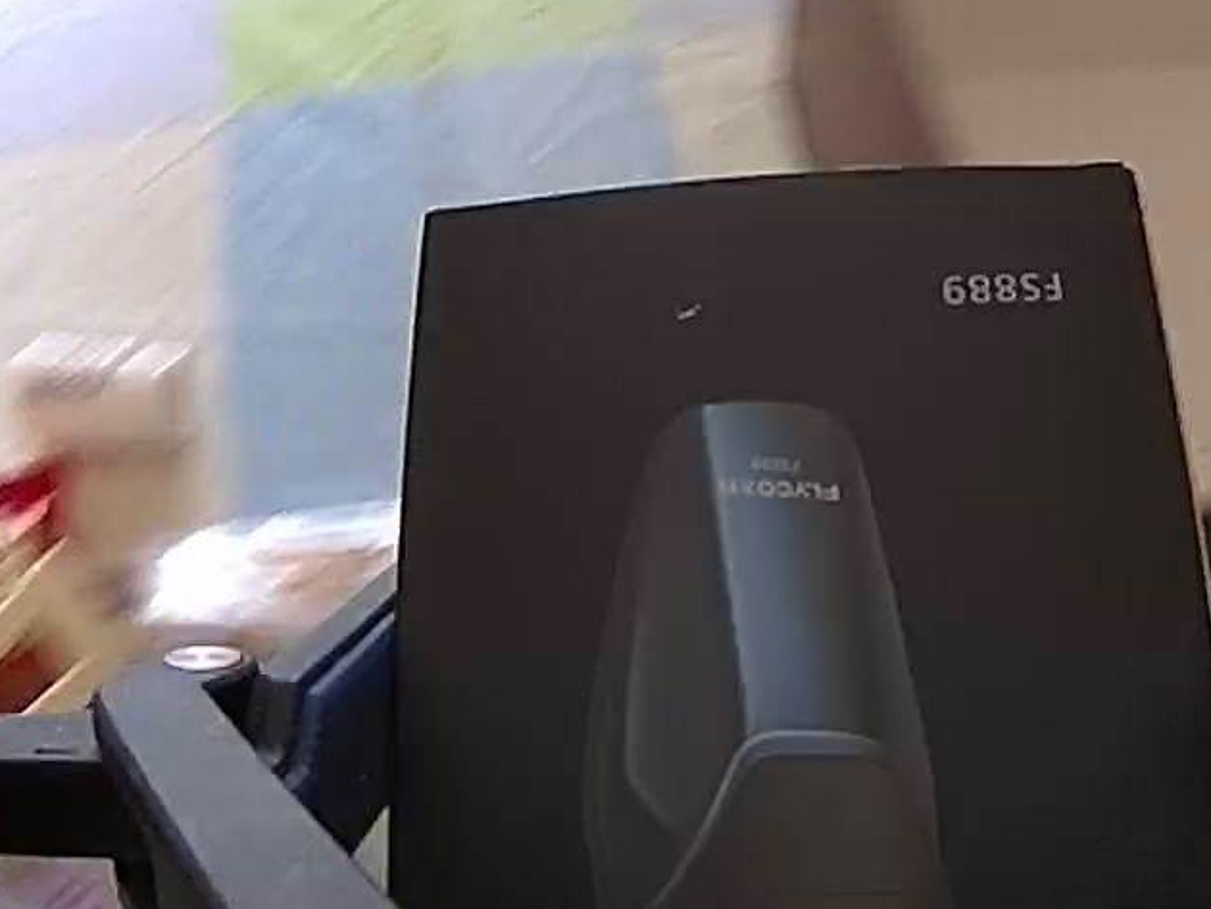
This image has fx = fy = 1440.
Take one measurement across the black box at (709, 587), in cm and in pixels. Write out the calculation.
Physical size ≈ 7.3 cm
Endpoints: (400, 587), (1206, 587)
Apparent size = 1206 - 400 = 806 px
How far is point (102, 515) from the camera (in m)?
0.34
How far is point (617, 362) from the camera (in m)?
0.14
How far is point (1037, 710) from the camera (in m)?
0.12
